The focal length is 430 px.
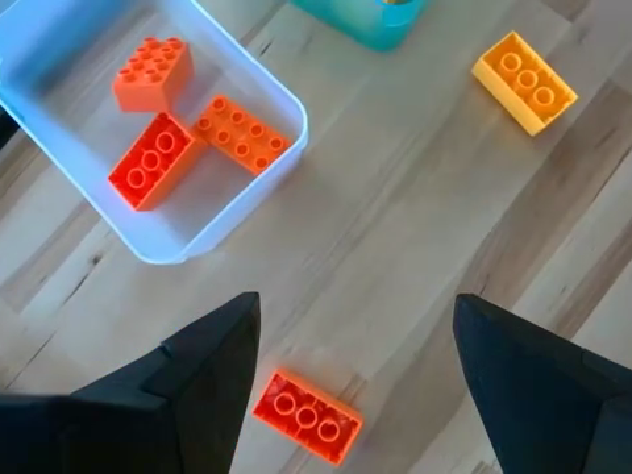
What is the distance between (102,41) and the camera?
0.32 metres

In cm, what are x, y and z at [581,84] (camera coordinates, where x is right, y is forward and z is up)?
(19.2, 30.3, 11.0)

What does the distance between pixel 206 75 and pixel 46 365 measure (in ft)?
0.78

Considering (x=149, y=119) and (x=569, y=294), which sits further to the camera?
(x=149, y=119)

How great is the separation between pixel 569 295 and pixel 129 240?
0.29m

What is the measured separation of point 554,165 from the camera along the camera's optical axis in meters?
0.30

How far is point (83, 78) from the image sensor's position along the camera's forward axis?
12.70 inches

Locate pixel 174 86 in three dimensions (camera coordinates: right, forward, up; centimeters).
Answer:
(-9.5, 28.9, 10.2)

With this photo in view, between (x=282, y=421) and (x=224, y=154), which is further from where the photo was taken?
(x=224, y=154)

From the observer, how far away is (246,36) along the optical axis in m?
0.32

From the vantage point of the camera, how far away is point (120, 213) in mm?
266

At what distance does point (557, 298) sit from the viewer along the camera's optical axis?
28.7 centimetres

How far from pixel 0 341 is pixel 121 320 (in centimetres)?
8.9

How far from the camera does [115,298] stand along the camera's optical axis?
0.996 feet

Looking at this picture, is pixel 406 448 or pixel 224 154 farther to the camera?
pixel 224 154

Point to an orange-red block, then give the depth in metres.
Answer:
(306, 415), 0.270 metres

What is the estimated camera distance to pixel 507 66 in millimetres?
294

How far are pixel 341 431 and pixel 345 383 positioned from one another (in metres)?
0.03

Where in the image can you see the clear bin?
(138,132)
